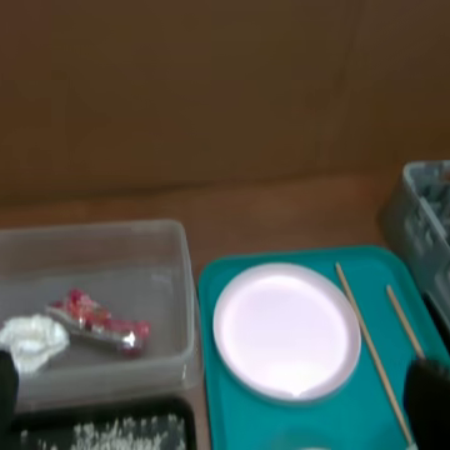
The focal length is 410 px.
Please check if the large white plate at x=288, y=333's width goes beyond 41 centimetres. (yes/no) no
